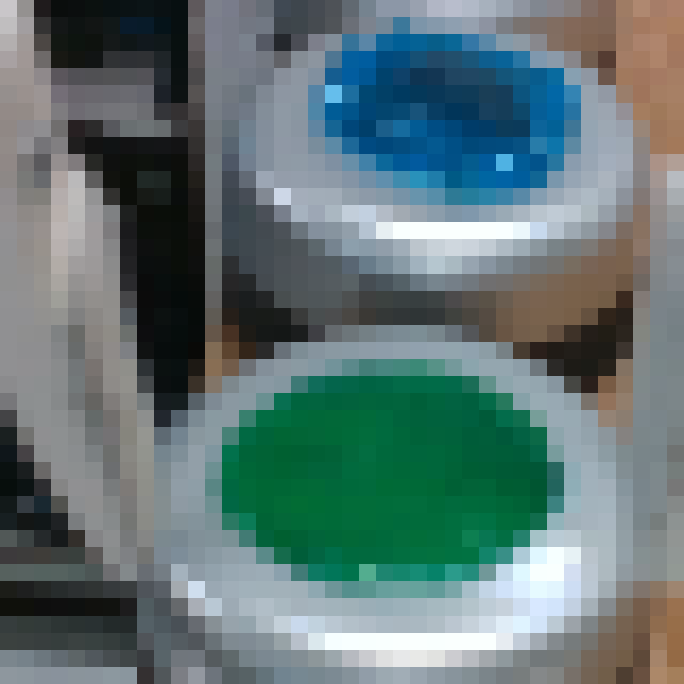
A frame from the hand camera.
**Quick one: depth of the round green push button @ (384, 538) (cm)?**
22.2 centimeters

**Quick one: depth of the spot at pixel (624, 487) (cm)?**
23.4 centimeters

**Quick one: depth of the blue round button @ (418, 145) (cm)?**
28.4 centimeters

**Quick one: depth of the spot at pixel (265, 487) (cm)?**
22.9 centimeters

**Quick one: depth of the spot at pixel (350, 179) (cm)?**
27.9 centimeters

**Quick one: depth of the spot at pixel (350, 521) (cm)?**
22.4 centimeters

